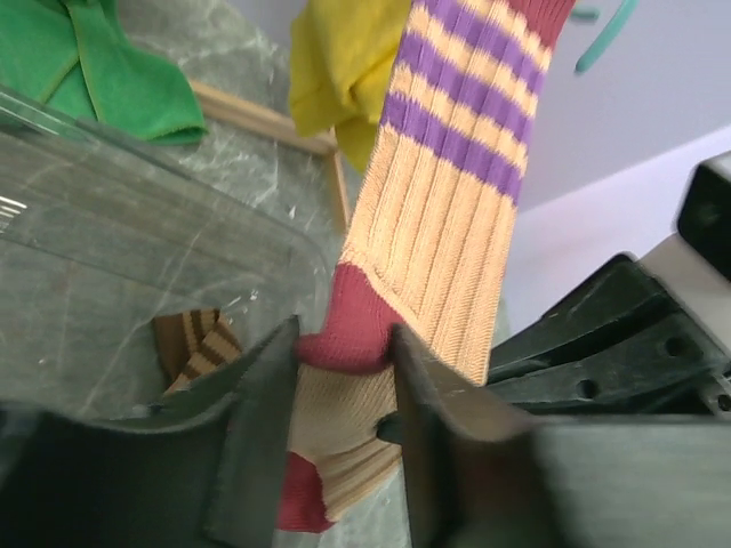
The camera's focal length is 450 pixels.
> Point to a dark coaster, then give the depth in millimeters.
dark coaster not visible
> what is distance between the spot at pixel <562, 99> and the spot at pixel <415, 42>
771 millimeters
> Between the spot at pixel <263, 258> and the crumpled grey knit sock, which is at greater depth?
not found
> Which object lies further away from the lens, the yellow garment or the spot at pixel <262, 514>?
the yellow garment
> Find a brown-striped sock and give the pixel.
<194, 343>
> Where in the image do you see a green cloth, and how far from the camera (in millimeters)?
<91, 69>, 408 millimeters
